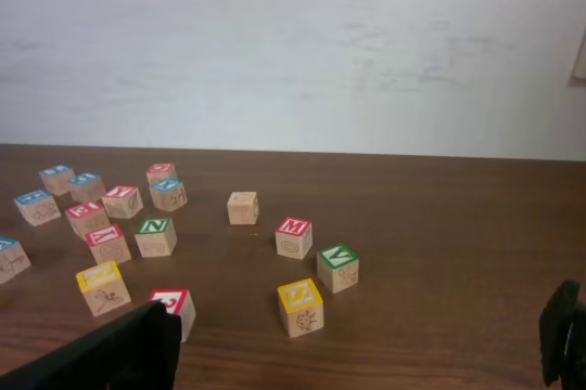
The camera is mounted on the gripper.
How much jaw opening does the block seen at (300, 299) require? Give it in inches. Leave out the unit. 1.3
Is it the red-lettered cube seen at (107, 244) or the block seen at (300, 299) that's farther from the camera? red-lettered cube
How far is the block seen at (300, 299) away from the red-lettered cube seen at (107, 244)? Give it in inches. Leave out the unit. 8.5
